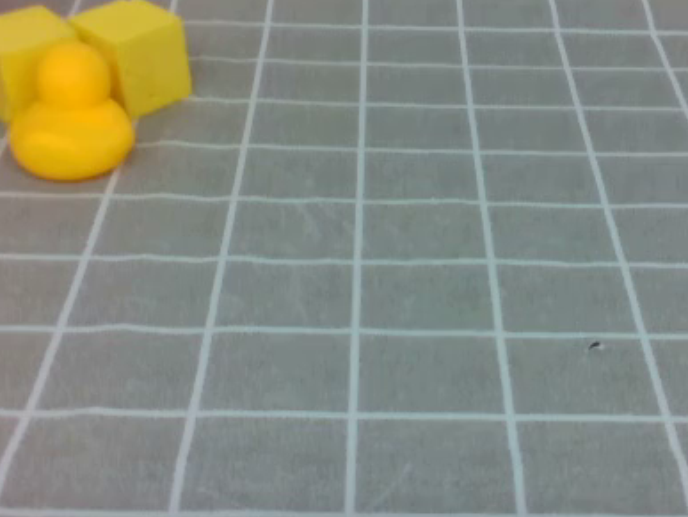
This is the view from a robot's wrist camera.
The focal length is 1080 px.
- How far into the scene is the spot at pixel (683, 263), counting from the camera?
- Approximately 39.8cm
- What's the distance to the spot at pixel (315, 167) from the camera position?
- Approximately 44.3cm
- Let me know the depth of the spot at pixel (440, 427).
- Approximately 33.0cm
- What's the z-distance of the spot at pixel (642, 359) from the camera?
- Approximately 35.6cm
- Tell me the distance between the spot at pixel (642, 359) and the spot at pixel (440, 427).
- Approximately 7.7cm
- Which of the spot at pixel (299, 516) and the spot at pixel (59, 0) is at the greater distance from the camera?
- The spot at pixel (59, 0)
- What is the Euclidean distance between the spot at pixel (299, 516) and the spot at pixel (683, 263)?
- Approximately 18.3cm
